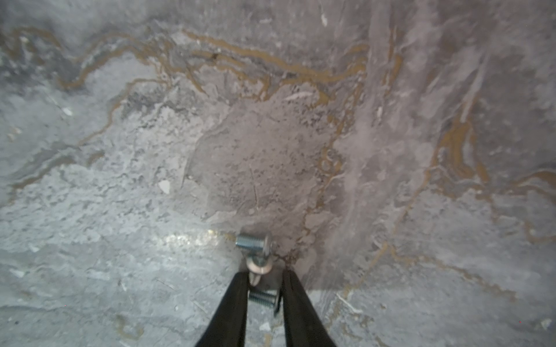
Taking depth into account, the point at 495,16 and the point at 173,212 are 0.141 m apart.
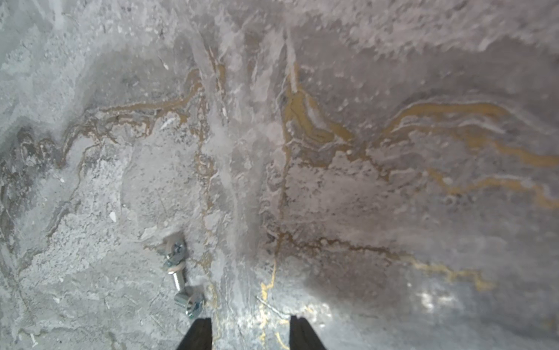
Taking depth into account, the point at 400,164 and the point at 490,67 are 0.036 m apart.
